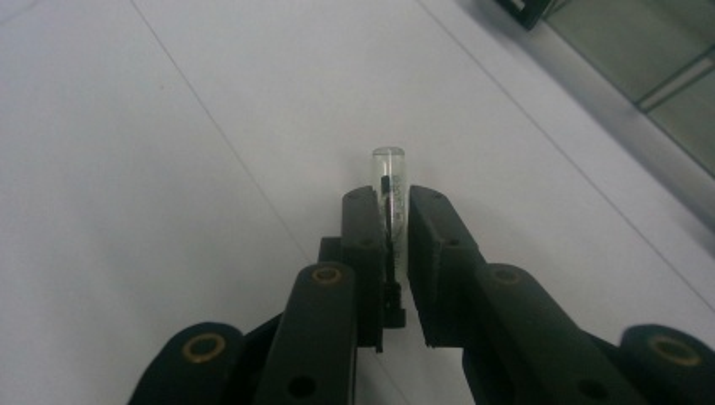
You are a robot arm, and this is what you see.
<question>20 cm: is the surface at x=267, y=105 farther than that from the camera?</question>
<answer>no</answer>
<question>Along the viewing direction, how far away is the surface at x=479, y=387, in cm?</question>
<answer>6.6 cm</answer>
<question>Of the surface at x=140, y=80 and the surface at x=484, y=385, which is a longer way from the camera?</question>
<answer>the surface at x=140, y=80</answer>
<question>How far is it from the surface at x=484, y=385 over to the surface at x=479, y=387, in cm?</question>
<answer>0.3 cm</answer>
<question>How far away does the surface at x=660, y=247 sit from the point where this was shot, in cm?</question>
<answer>11.8 cm</answer>
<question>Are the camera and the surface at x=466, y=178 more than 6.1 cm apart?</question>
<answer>yes</answer>
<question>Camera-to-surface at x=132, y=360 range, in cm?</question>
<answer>11.8 cm</answer>
